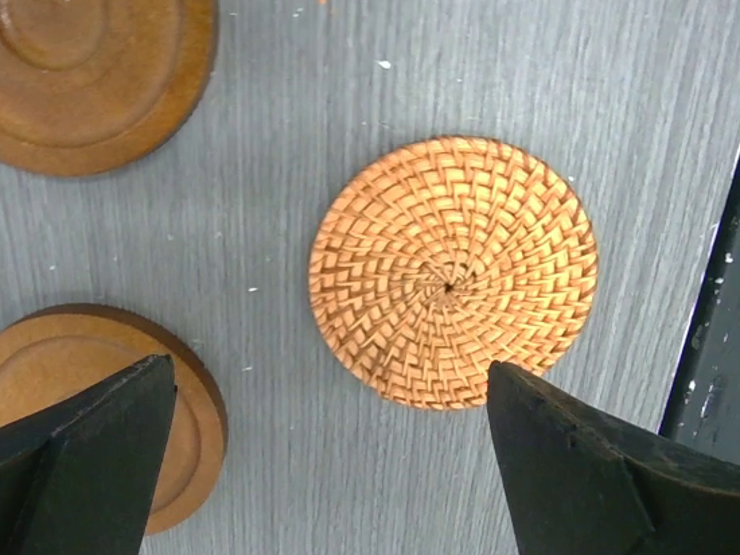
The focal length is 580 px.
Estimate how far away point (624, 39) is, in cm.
19.2
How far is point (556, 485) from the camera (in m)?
0.102
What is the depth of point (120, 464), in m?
0.113
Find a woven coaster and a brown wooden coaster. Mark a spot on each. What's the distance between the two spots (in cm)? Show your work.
Woven coaster: pixel (451, 271), depth ≈ 21.7 cm
Brown wooden coaster: pixel (55, 59), depth ≈ 19.2 cm
Offset across the image ≈ 15.3 cm
Depth offset = 21.7 - 19.2 = 2.5 cm
Straight-line distance = √(offset across the image² + depth offset²) = √(15.3² + 2.5²) = 15.5 cm
